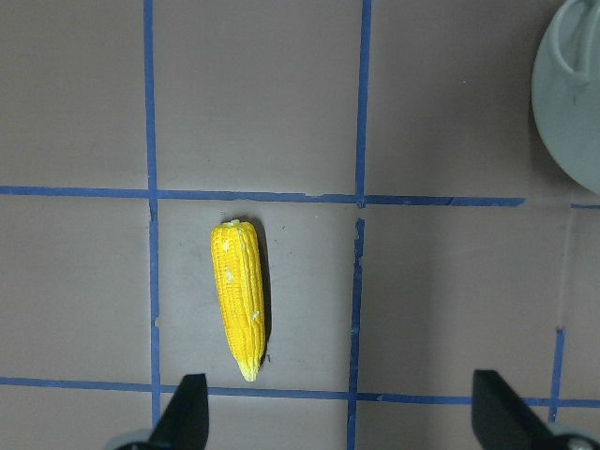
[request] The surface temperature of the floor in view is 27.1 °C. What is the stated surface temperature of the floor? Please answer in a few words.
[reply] 27.1 °C
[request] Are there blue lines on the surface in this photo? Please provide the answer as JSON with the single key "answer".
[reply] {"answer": "yes"}
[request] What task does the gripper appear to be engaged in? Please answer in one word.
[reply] Grasping
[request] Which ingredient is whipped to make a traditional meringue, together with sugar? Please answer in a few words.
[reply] Egg whites
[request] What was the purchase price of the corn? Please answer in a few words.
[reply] Cannot be determined from the photo.
[request] How far would I have to move to get from the corn near (240,296) to point (96,251) in a straight line? A rough figure will do. Spell it out.
[reply] eighteen centimetres
[request] Report the depth value at the corn near (240,296). A rough figure will do. Spell it out.
[reply] forty-five centimetres
[request] Find the distance between point (210,259) and the camera. A rough figure will do. Spell it out.
[reply] forty-nine centimetres
[request] Point (210,259) to point (51,18), how far? A rough figure will do. Spell it out.
[reply] thirty-one centimetres
